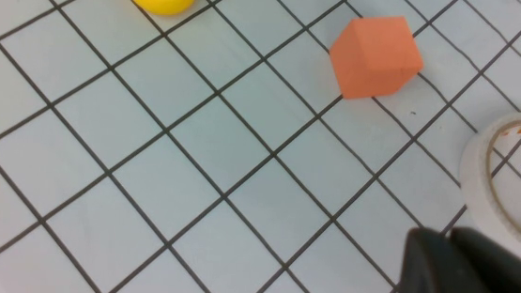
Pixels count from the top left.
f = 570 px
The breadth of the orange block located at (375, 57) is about 1.9in.
